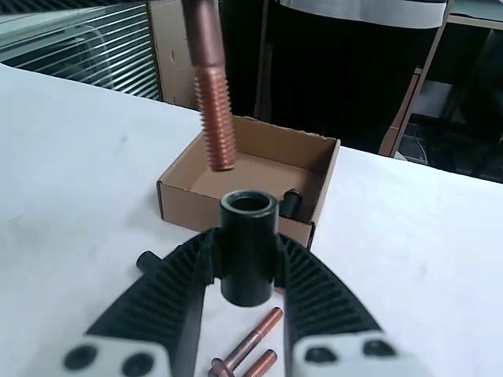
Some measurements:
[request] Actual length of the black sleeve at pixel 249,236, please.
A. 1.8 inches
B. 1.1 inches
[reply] A. 1.8 inches
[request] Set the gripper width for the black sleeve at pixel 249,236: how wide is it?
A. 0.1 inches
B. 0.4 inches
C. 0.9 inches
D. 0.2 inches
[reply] C. 0.9 inches
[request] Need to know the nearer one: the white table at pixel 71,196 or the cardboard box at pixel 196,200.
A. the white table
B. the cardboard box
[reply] B. the cardboard box
